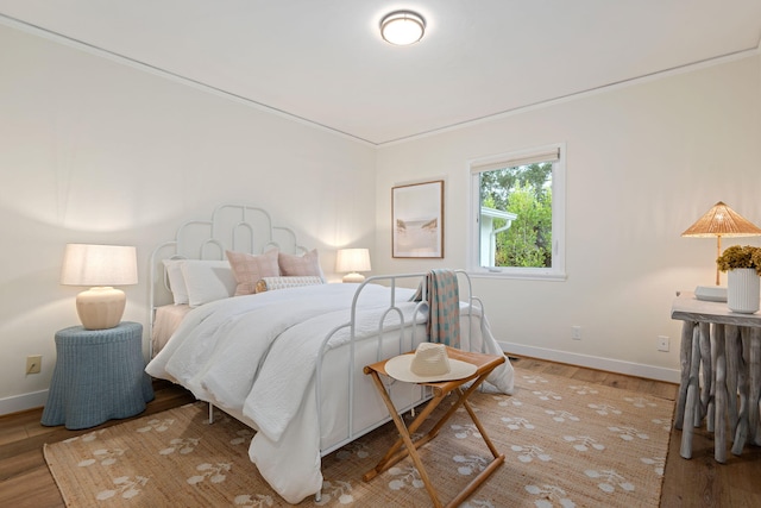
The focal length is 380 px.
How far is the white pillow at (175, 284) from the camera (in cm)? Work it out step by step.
Edge pixels: (173, 258), (177, 305)
Actual span ≈ 35.4 cm
Apparent span = sqrt((177 - 173)^2 + (305 - 258)^2) = 47 px
Depth = focal length * actual span / apparent span = 380 * 35.4 / 47 = 286.2 cm
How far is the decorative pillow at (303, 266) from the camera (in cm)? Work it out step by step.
Edge pixels: (278, 264), (320, 264)
Actual span ≈ 35.9 cm
Apparent span = 320 - 278 = 42 px
Depth = focal length * actual span / apparent span = 380 * 35.9 / 42 = 324.8 cm
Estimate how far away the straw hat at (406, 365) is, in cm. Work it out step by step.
Edge pixels: (384, 369), (477, 366)
Actual span ≈ 38.5 cm
Apparent span = sqrt((477 - 384)^2 + (369 - 366)^2) = 93 px
Depth = focal length * actual span / apparent span = 380 * 38.5 / 93 = 157.3 cm
